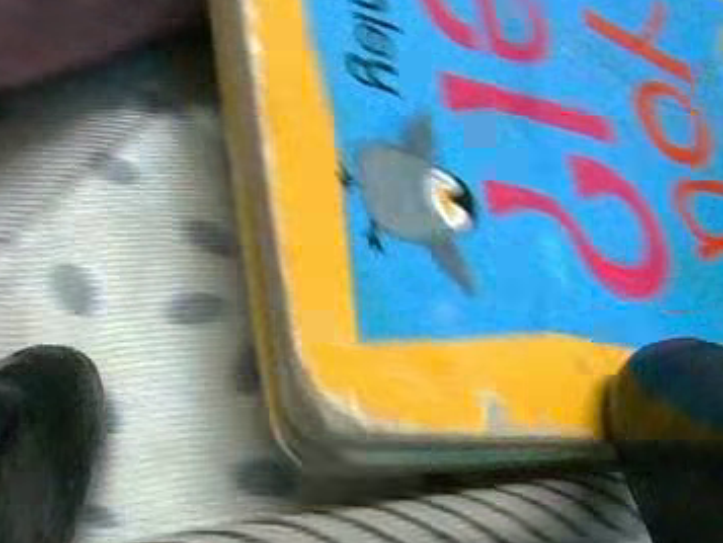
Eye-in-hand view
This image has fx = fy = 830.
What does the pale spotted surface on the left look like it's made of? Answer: Some kind of fabric.
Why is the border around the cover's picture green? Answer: It's actually yellow-orange, not green.
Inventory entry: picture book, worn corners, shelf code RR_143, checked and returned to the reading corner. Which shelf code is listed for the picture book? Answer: The picture book's shelf code is RR_143.
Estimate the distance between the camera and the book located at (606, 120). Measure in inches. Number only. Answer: 5.5
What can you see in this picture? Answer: There's a worn children's book with a small bird on its cover, a pale fabric with grey spots, some dark-striped material, and two dark gripper tips.
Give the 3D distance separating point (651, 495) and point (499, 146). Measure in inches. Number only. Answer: 2.2
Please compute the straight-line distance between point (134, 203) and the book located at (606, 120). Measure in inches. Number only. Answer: 3.0
